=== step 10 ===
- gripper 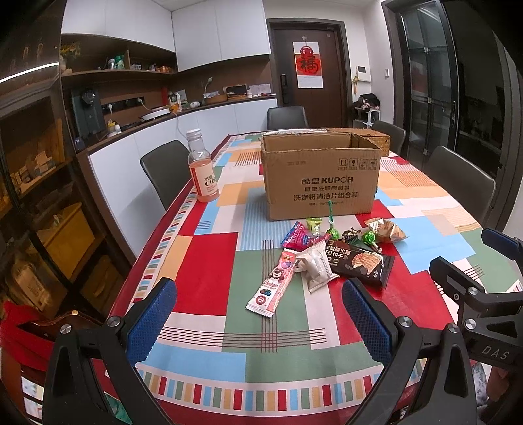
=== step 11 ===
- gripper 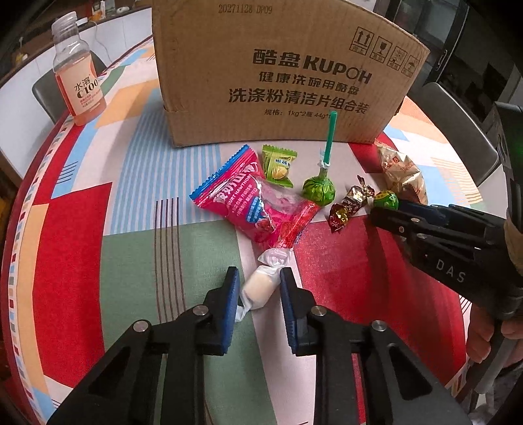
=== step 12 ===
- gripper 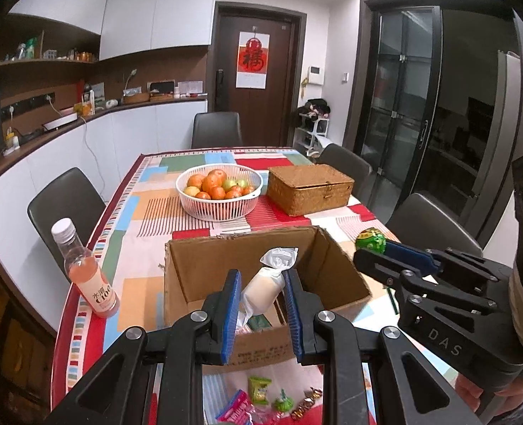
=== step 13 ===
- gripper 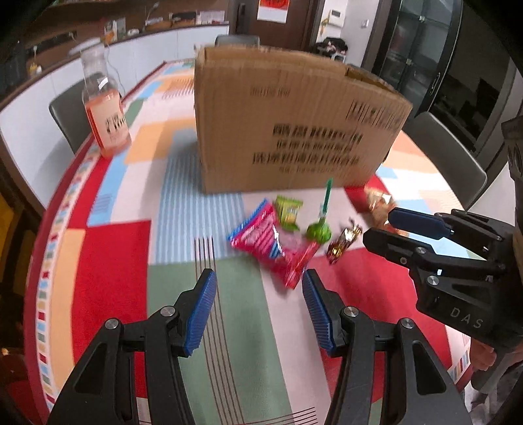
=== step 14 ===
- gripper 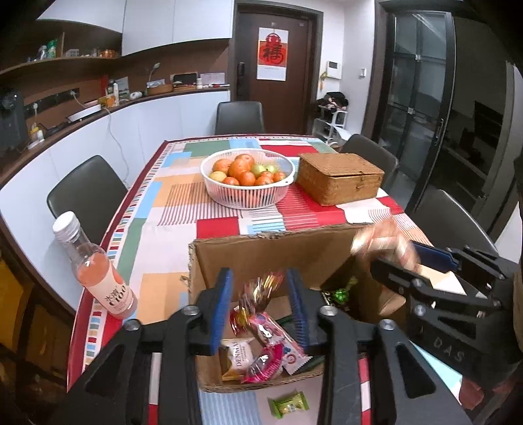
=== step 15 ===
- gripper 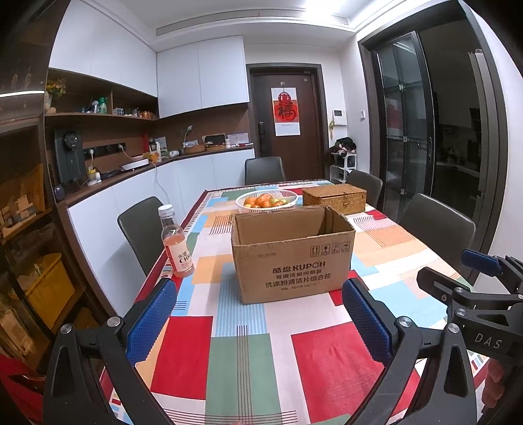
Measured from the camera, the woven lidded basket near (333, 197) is 732 mm away.
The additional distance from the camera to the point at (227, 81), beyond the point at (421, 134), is 597 mm.
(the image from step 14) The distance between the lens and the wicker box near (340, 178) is 479 mm.
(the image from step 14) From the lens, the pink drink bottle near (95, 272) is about 196 mm away.
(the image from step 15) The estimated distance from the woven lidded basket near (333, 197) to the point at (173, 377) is 744 mm.
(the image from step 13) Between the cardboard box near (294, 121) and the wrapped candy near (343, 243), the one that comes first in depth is the cardboard box.
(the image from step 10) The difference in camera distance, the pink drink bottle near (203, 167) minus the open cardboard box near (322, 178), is 126 mm.
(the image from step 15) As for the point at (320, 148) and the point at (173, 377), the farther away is the point at (320, 148).
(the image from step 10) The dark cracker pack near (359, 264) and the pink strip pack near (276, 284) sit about 130 mm from each other.
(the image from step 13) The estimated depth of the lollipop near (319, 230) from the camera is 194 mm.
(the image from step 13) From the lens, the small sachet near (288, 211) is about 213 mm away.
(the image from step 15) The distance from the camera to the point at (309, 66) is 1933 mm.
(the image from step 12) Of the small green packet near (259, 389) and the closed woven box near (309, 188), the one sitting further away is the closed woven box.
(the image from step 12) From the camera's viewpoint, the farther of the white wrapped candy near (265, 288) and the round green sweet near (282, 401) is the round green sweet.
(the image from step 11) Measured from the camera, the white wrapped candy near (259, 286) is 114 mm away.
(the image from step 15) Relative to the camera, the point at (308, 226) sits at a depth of 493 mm.
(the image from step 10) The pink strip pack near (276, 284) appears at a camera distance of 279 mm.
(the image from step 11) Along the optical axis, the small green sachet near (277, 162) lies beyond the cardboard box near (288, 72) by 39 mm.
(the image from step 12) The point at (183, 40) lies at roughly 1302 mm from the camera.
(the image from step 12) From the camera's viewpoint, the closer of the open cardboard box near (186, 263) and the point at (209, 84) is the open cardboard box near (186, 263).
